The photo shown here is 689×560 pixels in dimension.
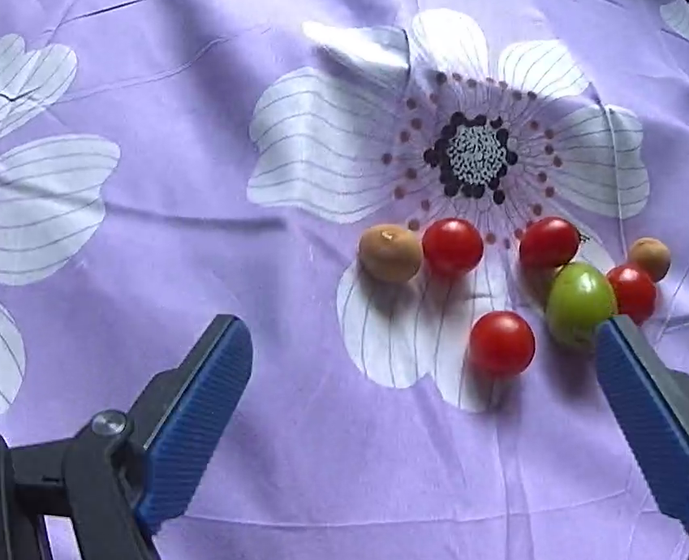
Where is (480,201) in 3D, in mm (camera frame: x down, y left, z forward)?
(-39, -68, 241)

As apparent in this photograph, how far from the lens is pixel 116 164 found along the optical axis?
0.699 ft

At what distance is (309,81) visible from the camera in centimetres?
22.4

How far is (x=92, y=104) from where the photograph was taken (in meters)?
0.225

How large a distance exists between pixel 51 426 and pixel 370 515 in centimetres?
11.9

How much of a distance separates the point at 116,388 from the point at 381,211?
141mm

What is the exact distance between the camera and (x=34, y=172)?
0.203 meters

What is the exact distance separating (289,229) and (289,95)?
71mm

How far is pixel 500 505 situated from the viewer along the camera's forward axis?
0.170m

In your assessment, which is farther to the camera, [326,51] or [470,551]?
[326,51]

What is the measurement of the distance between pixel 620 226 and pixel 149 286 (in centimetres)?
24.5

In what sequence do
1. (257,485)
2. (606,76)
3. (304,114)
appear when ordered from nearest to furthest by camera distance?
(257,485), (304,114), (606,76)

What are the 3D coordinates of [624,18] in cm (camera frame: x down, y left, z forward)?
(-24.5, -26.4, 37.2)

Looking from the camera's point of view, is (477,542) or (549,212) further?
(549,212)

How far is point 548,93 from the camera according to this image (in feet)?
0.834

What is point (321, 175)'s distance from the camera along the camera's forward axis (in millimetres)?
212

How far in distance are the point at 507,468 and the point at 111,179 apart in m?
0.209

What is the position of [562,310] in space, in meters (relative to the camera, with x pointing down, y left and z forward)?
(0.016, -0.095, 0.206)

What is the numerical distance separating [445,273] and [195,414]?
14.7cm

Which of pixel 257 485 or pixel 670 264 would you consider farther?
pixel 670 264

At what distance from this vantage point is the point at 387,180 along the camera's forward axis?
9.20 inches

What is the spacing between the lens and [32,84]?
22.2 centimetres

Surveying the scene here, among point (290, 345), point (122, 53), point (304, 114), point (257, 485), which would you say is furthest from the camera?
point (122, 53)
